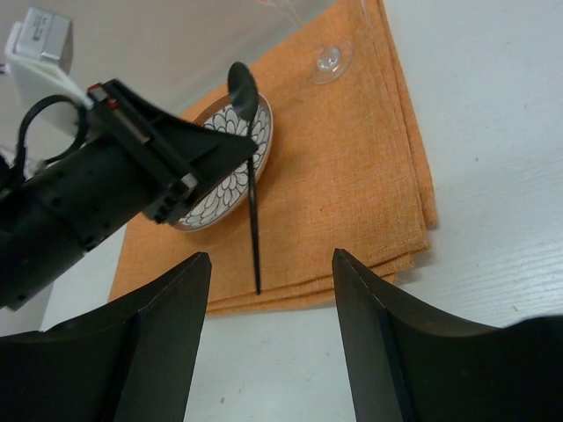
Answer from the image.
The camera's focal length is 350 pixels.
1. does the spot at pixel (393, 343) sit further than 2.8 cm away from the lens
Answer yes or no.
yes
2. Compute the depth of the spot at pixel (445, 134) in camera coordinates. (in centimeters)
~31 cm
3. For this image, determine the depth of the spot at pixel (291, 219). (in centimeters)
~36 cm
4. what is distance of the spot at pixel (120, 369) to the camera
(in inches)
~3 in
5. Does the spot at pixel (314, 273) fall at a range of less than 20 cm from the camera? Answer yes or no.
no
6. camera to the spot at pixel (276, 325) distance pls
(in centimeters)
~34 cm
